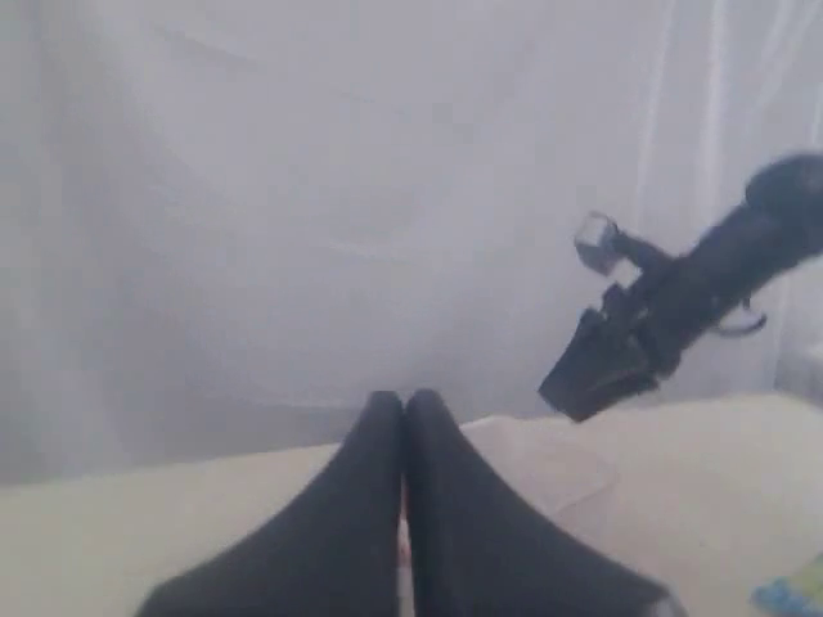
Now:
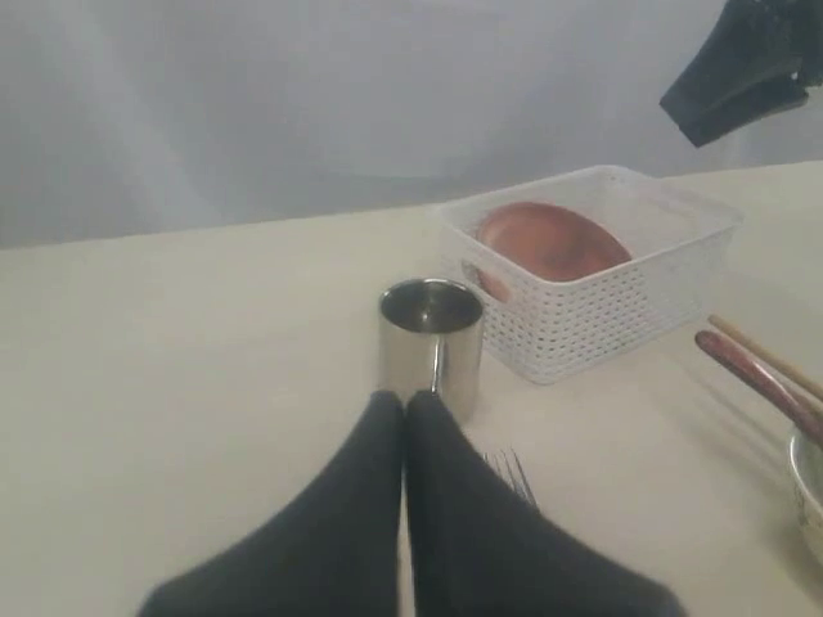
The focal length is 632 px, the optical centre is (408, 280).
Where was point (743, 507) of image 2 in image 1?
out of view
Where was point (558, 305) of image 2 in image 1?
hidden
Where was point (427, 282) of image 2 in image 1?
hidden
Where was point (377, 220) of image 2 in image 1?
[274, 459]
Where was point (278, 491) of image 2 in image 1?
out of view
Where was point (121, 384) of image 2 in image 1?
out of view
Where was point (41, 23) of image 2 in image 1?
out of view
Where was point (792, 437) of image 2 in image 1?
out of view
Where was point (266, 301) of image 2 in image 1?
[148, 555]
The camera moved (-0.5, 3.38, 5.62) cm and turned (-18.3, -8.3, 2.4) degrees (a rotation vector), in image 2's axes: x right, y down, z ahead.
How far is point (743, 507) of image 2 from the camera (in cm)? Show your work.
In image 1: out of view, so can't triangulate
Depth ≈ 35.8 cm
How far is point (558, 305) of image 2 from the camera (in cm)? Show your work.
In image 1: hidden, so can't triangulate
Depth ≈ 40.2 cm
